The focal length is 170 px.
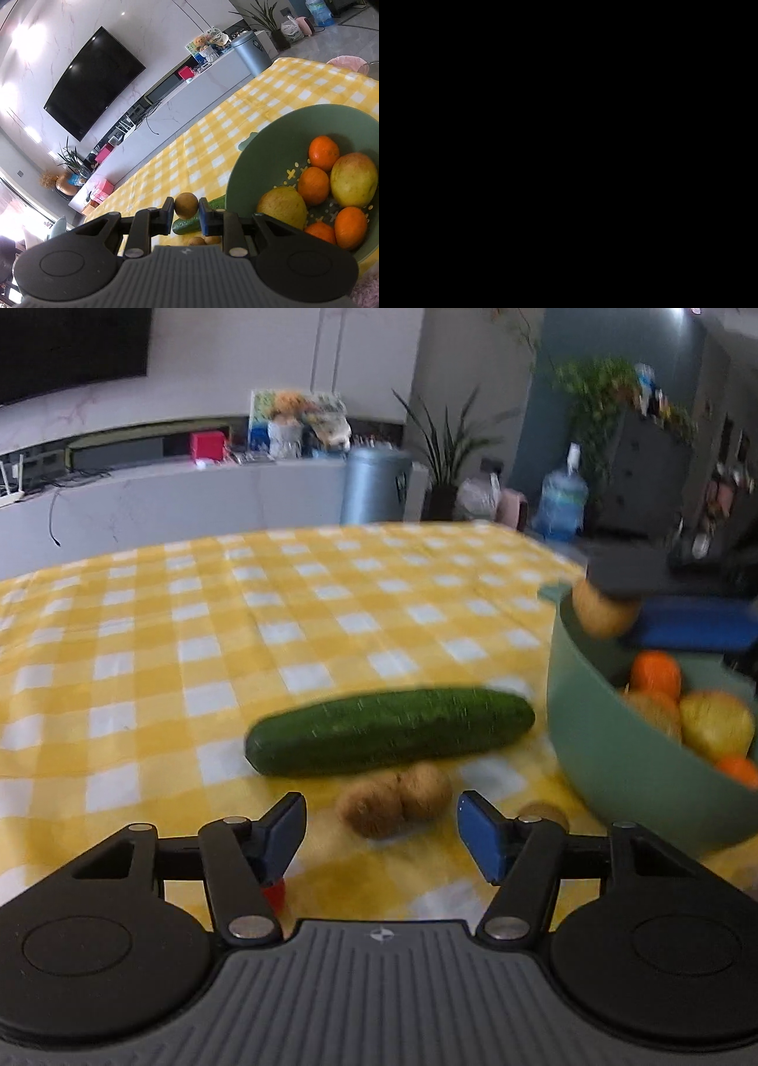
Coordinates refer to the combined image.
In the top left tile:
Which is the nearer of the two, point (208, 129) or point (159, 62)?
point (208, 129)

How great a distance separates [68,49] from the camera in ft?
4.43

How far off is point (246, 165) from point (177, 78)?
176.4cm

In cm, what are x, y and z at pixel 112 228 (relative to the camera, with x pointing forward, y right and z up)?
(7.3, -3.4, -3.2)

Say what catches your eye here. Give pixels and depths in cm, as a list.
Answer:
- green bowl [239,184]: 20.2 cm
- small brown round fruit [186,205]: 12.7 cm

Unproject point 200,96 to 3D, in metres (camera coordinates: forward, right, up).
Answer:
(1.598, 0.130, 0.598)

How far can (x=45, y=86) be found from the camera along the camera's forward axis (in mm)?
1516

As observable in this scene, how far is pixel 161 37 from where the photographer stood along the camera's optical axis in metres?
1.47

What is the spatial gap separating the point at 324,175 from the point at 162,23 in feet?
6.16

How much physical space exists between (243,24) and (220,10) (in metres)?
0.29

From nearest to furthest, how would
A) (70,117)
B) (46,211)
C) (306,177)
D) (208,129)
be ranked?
(306,177) → (208,129) → (70,117) → (46,211)

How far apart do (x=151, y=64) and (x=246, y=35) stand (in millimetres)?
974

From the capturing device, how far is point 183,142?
54.5cm

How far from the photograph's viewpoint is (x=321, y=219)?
0.16 meters

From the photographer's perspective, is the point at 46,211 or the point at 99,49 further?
the point at 46,211

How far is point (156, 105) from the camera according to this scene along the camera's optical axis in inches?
70.13

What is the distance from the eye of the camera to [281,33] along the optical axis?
4.199ft

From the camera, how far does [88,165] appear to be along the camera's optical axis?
2187 mm
